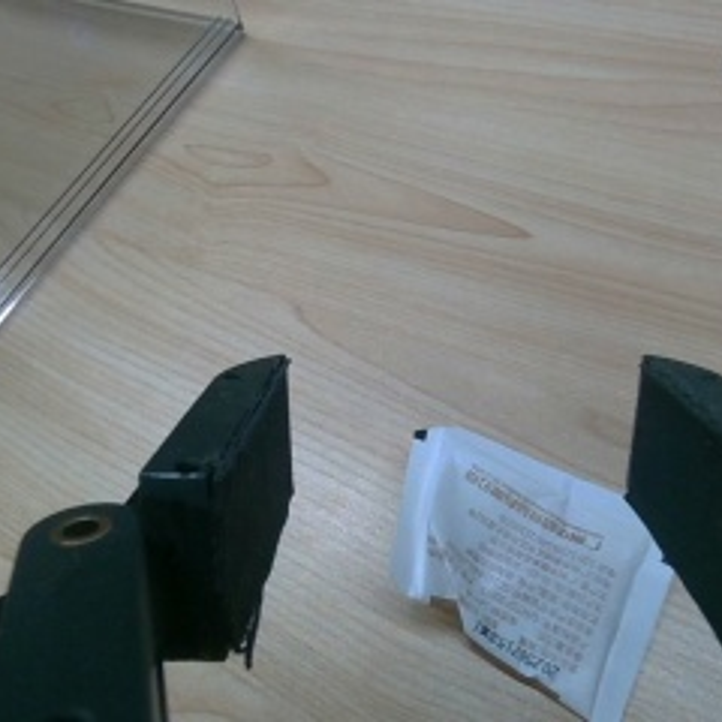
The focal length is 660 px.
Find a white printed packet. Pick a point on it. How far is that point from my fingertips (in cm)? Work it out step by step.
Where the fingertips would meet: pixel (459, 398), depth ≈ 11.2 cm
White printed packet: pixel (524, 567), depth ≈ 14.9 cm
Ahead = object depth - fingertip depth = 14.9 - 11.2 = 3.7 cm
Right of the fingertips ≈ 1.8 cm
Down from the fingertips ≈ 4.1 cm
Total distance = √(ahead² + right² + down²) = √(3.7² + 1.8² + 4.1²) = 5.8 cm
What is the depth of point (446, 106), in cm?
23.6
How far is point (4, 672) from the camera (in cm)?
5.0
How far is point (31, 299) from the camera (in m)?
0.21
